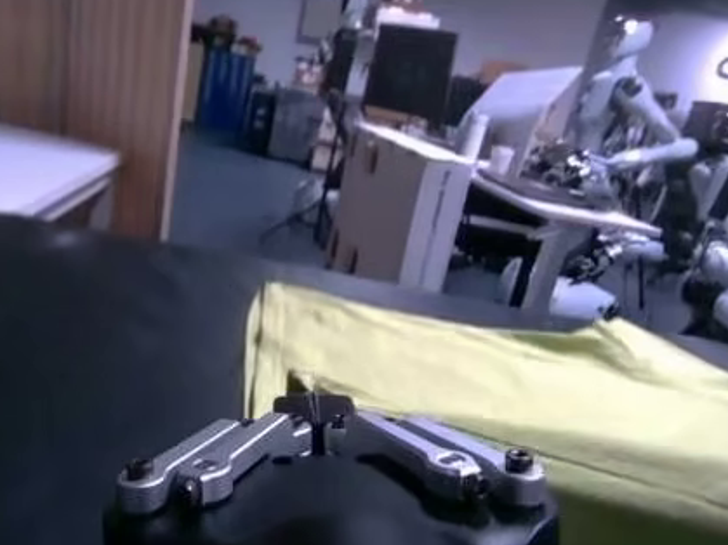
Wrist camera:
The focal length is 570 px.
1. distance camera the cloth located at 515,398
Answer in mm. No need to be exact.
roughly 476 millimeters
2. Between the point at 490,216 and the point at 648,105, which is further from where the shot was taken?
the point at 490,216
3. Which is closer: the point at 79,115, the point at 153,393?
the point at 153,393
